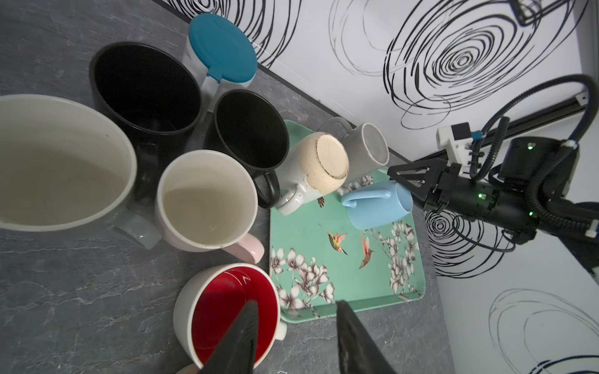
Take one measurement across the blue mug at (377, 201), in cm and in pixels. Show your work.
Real span ≈ 7.9 cm
Edges: (371, 184), (385, 224)
Span in the image = √((385 − 371)² + (224 − 184)²) = 42 px
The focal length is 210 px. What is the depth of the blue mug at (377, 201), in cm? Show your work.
Distance from the camera = focal length × real span ÷ span in the image = 210 × 7.9 ÷ 42 = 39.5 cm
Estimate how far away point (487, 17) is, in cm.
36.5
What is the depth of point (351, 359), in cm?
6.9
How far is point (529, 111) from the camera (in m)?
0.547
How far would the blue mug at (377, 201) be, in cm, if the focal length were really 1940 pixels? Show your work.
Distance from the camera = focal length × real span ÷ span in the image = 1940 × 7.9 ÷ 42 = 364.9 cm
